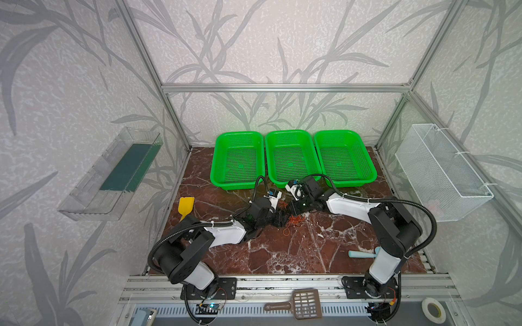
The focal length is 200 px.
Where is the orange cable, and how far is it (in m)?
(302, 224), 0.920 m
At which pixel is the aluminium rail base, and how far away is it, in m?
(416, 289), 0.768 m
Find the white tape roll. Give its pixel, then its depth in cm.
(427, 300), 71.9 cm
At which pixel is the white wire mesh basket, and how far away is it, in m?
(452, 194), 0.621 m
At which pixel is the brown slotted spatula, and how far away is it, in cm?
(305, 304), 72.5 cm
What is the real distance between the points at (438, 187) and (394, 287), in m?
0.428
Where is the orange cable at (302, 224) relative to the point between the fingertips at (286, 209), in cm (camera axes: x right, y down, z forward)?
7.7, 7.0, 0.6
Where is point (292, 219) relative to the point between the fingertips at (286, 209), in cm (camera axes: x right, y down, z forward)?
2.9, 4.0, -1.2
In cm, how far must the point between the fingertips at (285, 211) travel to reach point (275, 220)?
10.5
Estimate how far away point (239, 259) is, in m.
0.821
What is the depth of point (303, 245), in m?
0.862
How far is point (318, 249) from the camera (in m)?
0.848
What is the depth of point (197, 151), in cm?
121.6
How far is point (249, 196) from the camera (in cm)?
102.2
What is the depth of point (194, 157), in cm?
119.1
